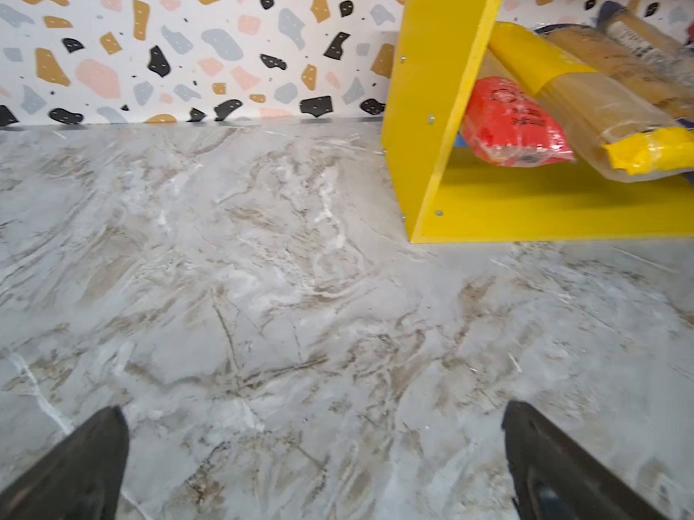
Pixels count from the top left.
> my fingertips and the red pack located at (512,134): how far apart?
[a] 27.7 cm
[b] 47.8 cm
a
